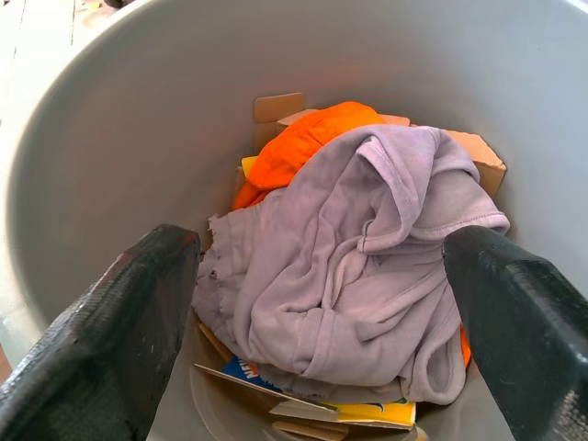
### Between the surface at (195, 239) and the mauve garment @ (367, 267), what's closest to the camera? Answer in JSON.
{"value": "surface at (195, 239)"}

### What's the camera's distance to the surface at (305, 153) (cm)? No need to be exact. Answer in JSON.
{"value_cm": 32}

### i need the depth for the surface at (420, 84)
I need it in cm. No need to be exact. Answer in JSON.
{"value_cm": 31}

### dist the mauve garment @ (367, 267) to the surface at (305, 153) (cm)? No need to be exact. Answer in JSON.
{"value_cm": 11}

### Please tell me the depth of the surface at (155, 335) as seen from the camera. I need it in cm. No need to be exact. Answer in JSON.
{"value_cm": 7}

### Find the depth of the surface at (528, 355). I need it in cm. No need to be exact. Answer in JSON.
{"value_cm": 7}

